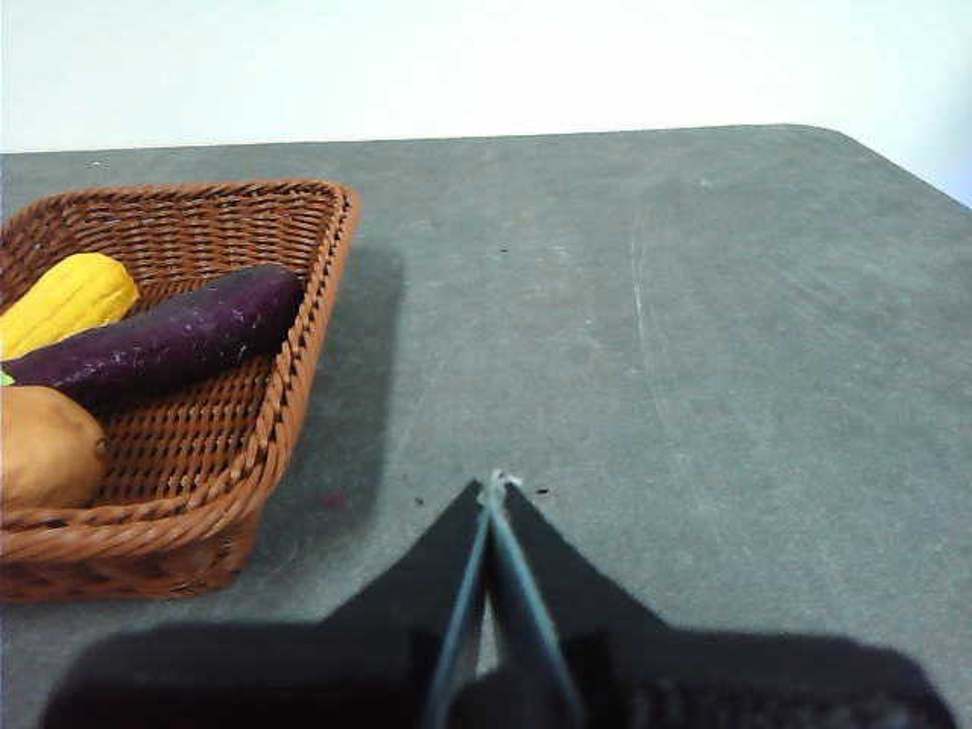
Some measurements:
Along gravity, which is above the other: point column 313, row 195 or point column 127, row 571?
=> Point column 313, row 195 is higher.
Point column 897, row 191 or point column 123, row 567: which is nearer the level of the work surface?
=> Point column 897, row 191 is lower.
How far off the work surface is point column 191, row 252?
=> Its height is 0.033 m.
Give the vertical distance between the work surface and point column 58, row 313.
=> Its height is 0.051 m.
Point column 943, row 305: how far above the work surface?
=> Its height is 0.000 m.
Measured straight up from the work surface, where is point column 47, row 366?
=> Its height is 0.058 m.
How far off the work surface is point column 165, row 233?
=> Its height is 0.045 m.
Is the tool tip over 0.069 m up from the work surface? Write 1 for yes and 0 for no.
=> 1
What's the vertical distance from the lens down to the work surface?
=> It's 0.216 m up.
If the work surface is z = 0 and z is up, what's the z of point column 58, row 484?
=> Its height is 0.049 m.
